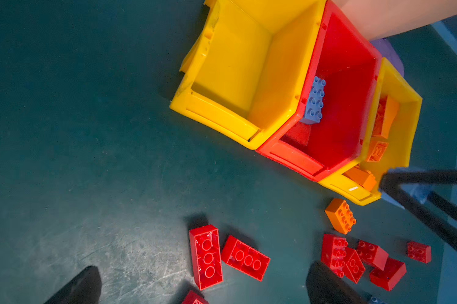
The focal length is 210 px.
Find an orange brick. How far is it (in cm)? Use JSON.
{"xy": [338, 212], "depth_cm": 34.2}
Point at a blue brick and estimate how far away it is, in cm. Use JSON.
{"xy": [313, 116], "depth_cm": 31.0}
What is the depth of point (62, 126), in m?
0.207
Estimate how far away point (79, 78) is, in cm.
21.2
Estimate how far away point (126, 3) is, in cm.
22.8
